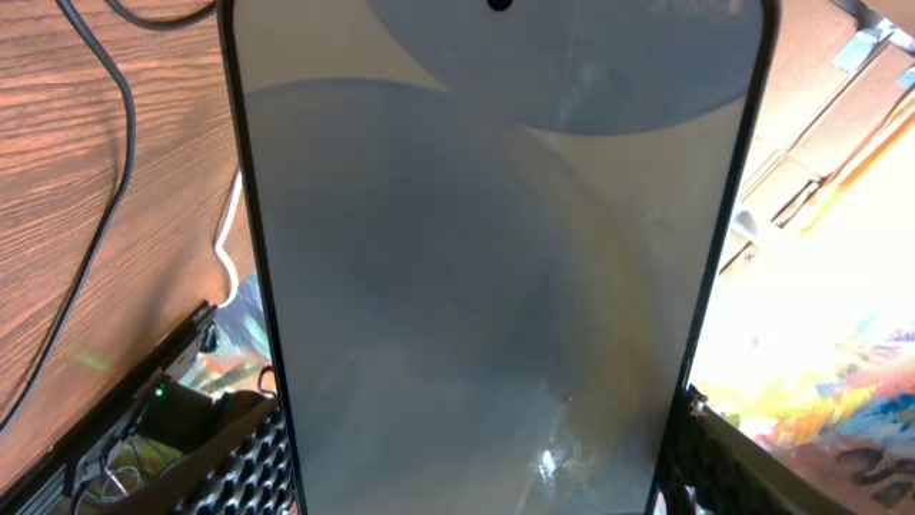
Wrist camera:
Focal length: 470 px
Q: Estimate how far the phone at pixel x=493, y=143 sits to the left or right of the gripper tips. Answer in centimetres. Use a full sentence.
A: For the fingers to line up with the phone, the hand should shift 0.6 centimeters to the right.
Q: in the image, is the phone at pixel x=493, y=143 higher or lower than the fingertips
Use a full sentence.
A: The phone at pixel x=493, y=143 is higher in the image.
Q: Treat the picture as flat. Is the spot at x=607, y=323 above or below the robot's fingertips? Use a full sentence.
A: In the picture, the spot at x=607, y=323 is above the robot's fingertips.
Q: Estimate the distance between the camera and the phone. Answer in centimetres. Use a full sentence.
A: From the look of it, the phone is 7.0 centimeters from the camera.
